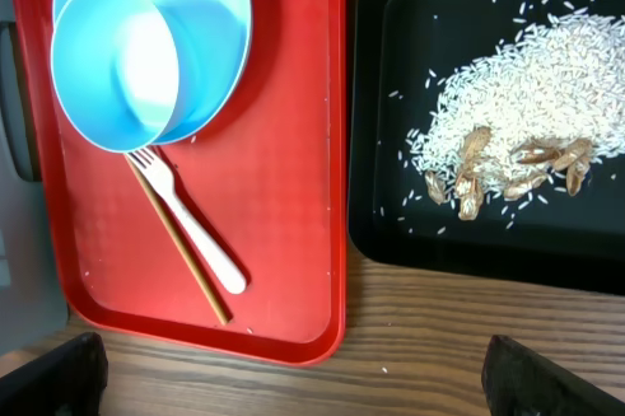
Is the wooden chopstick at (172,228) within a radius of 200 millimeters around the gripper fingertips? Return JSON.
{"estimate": false}

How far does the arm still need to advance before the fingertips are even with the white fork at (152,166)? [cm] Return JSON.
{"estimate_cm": 26.8}

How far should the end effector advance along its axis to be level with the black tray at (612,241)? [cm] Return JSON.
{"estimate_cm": 15.4}

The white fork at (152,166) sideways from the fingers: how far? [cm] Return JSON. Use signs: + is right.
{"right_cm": -12.6}

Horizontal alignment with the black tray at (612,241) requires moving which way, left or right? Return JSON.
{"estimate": "right"}

